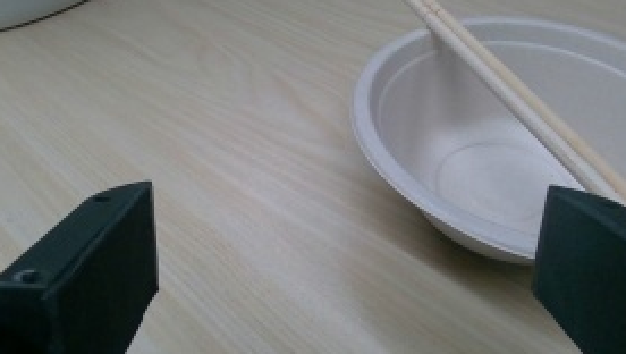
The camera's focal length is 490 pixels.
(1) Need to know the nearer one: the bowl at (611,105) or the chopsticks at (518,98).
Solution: the chopsticks
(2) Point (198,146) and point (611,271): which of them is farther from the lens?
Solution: point (198,146)
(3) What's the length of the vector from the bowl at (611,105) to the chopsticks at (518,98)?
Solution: 0.063m
